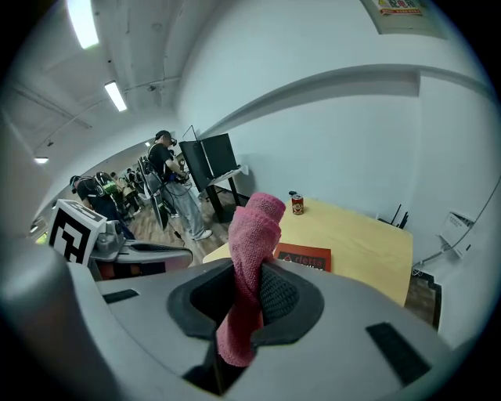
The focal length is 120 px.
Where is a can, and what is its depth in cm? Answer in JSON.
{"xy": [298, 207], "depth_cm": 50.6}
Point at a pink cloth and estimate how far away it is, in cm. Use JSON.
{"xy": [254, 232], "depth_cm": 9.5}
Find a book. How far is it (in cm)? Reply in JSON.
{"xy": [317, 258], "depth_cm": 29.3}
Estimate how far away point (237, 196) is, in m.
1.952
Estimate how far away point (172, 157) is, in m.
1.104
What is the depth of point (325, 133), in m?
0.825
